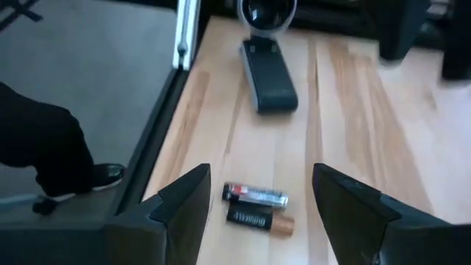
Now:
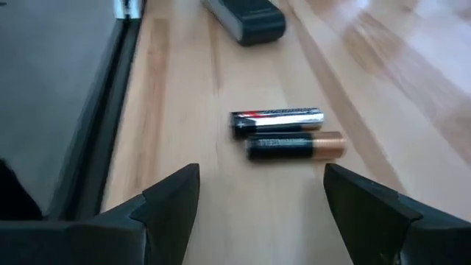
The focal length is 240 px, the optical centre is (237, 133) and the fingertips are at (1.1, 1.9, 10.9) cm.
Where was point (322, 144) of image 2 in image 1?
[276, 227]
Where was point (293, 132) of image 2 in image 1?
[261, 211]
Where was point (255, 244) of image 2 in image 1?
out of view
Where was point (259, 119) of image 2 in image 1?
[241, 195]
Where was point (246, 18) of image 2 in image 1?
[264, 95]
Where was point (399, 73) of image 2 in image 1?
[379, 162]
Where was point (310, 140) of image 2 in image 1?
[269, 222]
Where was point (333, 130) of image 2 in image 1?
[290, 216]
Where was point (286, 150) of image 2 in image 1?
[251, 224]
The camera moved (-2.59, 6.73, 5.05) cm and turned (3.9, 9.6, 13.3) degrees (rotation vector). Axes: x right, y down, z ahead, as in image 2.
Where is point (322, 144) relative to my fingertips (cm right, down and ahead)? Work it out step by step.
Match in image 1: (276, 227)
Lens distortion: small
Without the rotation = (276, 227) rotated by (-3.9, -9.6, -13.3) degrees = (259, 237)
Shift in y = 237 - 144 = 93 px
Pixels from centre = 237 - 133 = 104 px
Depth = (focal length * move down - pixels from centre * move ahead) / shift = (240 * 6.73 - 104 * 5.05) / 93 = (1615.2 - 525.2) / 93 = 1090 / 93 = 11.7 cm
Right of the camera = (x - centre x) * depth / focal length = (322 - 237) * 11.7 / 240 = 4.1 cm
Down from the camera = (y - centre y) * depth / focal length = (144 - 133) * 11.7 / 240 = 0.5 cm
Offset = (right, down, depth) - fingertips = (4.1, 0.5, 11.7) - (1.1, 1.9, 10.9) = (3.0, -1.4, 0.8) cm
Between the fingers? maybe
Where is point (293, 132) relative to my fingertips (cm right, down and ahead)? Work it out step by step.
Match in image 1: (261, 211)
Lens distortion: small
Without the rotation = (261, 211) rotated by (-3.9, -9.6, -13.3) degrees = (241, 225)
Shift in y = 225 - 132 = 93 px
Pixels from centre = 225 - 133 = 92 px
Depth = (focal length * move down - pixels from centre * move ahead) / shift = (240 * 6.73 - 92 * 5.05) / 93 = (1615.2 - 464.6) / 93 = 1150.6 / 93 = 12.4 cm
Right of the camera = (x - centre x) * depth / focal length = (293 - 237) * 12.4 / 240 = 2.9 cm
Down from the camera = (y - centre y) * depth / focal length = (132 - 133) * 12.4 / 240 = -0.1 cm
Offset = (right, down, depth) - fingertips = (2.9, -0.1, 12.4) - (1.1, 1.9, 10.9) = (1.8, -2.0, 1.5) cm
Between the fingers? no
